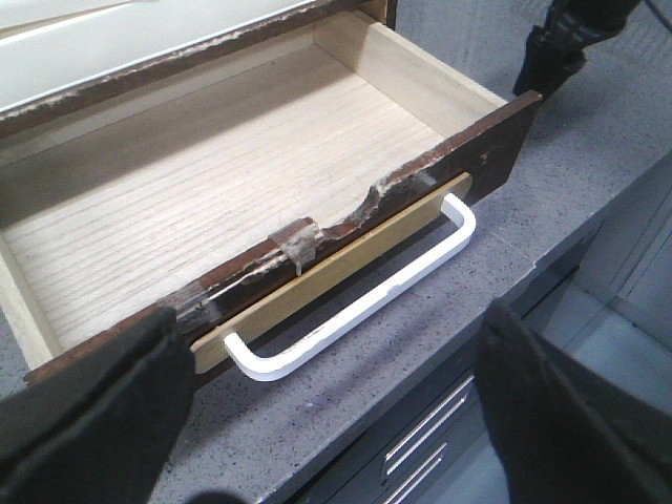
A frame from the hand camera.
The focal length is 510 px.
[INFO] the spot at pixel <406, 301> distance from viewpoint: 445 mm.
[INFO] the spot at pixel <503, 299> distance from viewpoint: 456 mm.
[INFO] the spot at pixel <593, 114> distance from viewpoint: 605 mm.
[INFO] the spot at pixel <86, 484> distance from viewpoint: 74 mm.
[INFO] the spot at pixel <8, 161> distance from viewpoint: 373 mm.
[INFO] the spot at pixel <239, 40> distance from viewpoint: 338 mm.
